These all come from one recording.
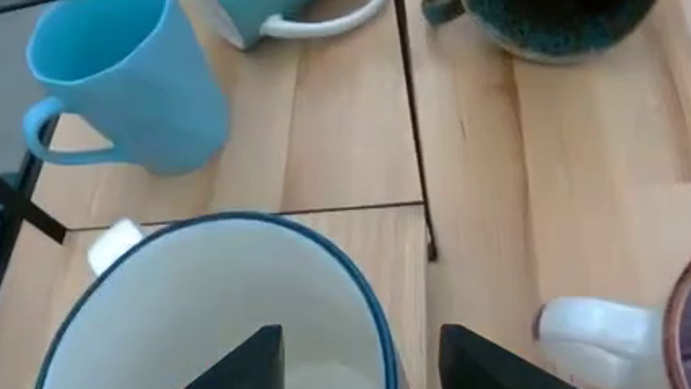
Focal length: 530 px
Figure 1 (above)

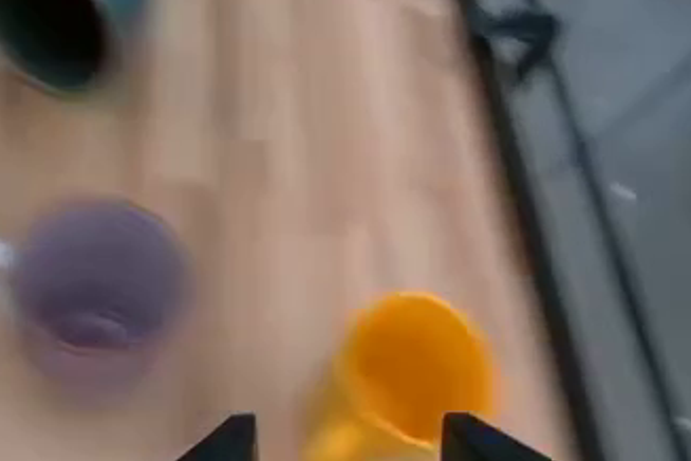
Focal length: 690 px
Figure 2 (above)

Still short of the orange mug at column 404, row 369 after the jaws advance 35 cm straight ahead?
No.

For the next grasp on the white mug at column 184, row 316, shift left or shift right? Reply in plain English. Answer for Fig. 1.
Left, that's it.

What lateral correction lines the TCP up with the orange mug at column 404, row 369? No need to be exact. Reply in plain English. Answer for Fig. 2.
About 6 cm to the right.

